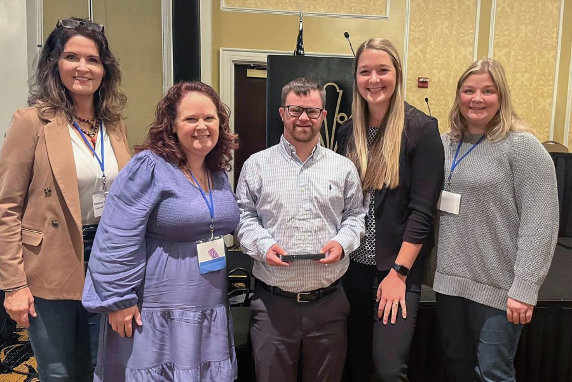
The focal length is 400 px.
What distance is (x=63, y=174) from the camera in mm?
1282

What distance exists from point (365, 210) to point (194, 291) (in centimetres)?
67

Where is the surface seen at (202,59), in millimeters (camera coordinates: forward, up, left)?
(4031, 1329, 846)

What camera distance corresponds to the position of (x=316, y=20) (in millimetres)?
4133

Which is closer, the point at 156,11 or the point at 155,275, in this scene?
the point at 155,275

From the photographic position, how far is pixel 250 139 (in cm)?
445

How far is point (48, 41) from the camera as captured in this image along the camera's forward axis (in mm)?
1359

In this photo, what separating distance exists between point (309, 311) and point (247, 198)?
44 centimetres

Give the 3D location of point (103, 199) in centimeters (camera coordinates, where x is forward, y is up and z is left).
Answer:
(138, -3, 63)

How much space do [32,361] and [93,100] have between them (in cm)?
178

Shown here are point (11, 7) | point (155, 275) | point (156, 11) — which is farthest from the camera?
point (156, 11)

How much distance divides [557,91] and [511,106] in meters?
3.80

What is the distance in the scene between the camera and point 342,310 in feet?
4.60

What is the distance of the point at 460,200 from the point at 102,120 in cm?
133

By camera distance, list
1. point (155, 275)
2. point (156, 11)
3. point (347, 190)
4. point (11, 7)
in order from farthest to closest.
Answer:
point (156, 11), point (11, 7), point (347, 190), point (155, 275)

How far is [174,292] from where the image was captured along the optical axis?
121cm

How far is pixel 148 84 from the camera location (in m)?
3.88

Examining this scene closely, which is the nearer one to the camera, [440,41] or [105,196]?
[105,196]

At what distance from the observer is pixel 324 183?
4.50 ft

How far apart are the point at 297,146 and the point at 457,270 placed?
733mm

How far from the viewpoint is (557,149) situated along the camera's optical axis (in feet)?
13.3

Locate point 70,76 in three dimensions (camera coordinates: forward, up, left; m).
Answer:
(1.34, 0.38, 0.73)

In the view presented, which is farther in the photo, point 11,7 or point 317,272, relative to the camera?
point 11,7
